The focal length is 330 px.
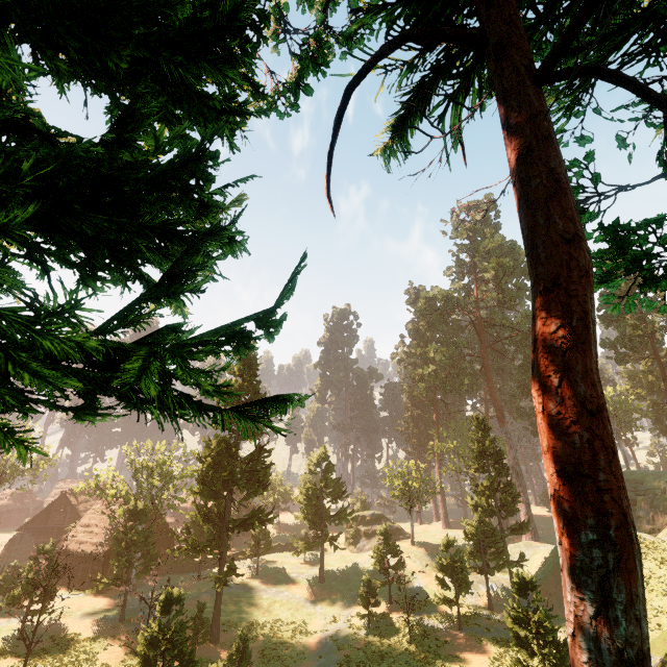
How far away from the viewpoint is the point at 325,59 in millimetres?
5906

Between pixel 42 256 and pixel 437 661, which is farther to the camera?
pixel 437 661

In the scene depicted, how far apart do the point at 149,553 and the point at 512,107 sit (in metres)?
38.9

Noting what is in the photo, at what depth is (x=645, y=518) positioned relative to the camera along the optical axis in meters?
37.4

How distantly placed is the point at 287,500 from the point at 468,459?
113ft

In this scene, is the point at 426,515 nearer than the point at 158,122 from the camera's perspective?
No

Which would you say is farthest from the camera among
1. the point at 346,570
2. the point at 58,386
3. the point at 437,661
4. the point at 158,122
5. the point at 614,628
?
the point at 346,570

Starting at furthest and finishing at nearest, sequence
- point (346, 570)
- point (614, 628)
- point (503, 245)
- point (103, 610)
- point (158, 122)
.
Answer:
point (503, 245) → point (346, 570) → point (103, 610) → point (158, 122) → point (614, 628)

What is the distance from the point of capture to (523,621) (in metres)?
17.9

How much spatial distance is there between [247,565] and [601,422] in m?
48.7

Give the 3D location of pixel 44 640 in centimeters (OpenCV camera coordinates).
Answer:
(-2104, 2233, 2427)

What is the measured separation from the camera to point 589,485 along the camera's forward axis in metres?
2.77

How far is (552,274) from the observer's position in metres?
3.47

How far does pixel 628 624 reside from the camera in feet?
8.07

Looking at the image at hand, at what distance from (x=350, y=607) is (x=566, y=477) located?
3708cm

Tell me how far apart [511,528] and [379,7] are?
39.3 metres

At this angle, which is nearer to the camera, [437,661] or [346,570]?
[437,661]

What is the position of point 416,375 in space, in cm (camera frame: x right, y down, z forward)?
(1400, 713, 5634)

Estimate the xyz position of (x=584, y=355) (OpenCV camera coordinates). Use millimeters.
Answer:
(2350, 210, 3127)

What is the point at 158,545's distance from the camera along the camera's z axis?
38781 millimetres

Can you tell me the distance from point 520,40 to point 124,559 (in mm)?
37240

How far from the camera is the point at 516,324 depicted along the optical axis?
48500 millimetres

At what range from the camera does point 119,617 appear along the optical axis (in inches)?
1090
